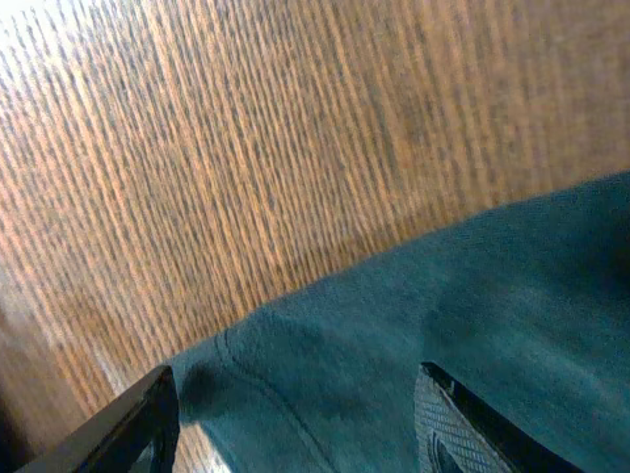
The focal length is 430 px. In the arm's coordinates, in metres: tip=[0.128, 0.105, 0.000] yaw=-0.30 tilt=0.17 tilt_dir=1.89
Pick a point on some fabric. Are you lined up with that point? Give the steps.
Fabric: pixel (550, 297)
Going straight down, the gripper lands at: (299, 357)
Offset right in the image ≈ 0.056 m
Offset up in the image ≈ 0.021 m
Image right, in the arm's axes = (cos(yaw), sin(yaw)) = (cos(-0.30), sin(-0.30)) = (0.955, -0.296)
Image up, in the arm's axes = (-sin(yaw), cos(yaw)) = (0.296, 0.955)
Move = offset right × image right + offset up × image up = 0.056 × (0.955, -0.296) + 0.021 × (0.296, 0.955) = (0.060, 0.003) m
Goal = tip + move = (0.128, 0.105) + (0.060, 0.003) = (0.188, 0.108) m
Distance to move = √(0.060² + 0.003²) = 0.060 m
Lined up (within 0.02 m)? 0.060 ≥ 0.02, so no
